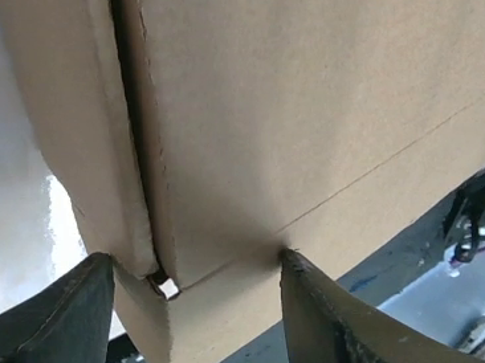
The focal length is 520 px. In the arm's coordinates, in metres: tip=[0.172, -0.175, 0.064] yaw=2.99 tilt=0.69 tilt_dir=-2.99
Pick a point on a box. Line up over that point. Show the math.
Box: pixel (263, 68)
Spot straight below the gripper: (195, 264)
Error right in the image ≈ 0.004 m
Error up in the image ≈ 0.065 m
Image right, in the arm's axes = (cos(yaw), sin(yaw)) = (cos(2.99), sin(2.99)) = (-0.989, 0.151)
Image up, in the arm's axes = (-sin(yaw), cos(yaw)) = (-0.151, -0.989)
Move = error right * image right + error up * image up = 0.004 * (-0.989, 0.151) + 0.065 * (-0.151, -0.989) = (-0.014, -0.064) m
Target = tip + move = (0.172, -0.175) + (-0.014, -0.064) = (0.158, -0.239) m
Distance to move = sqrt((-0.014)^2 + (-0.064)^2) = 0.066 m
Lined up already (within 0.02 m)? 0.066 >= 0.02, so no
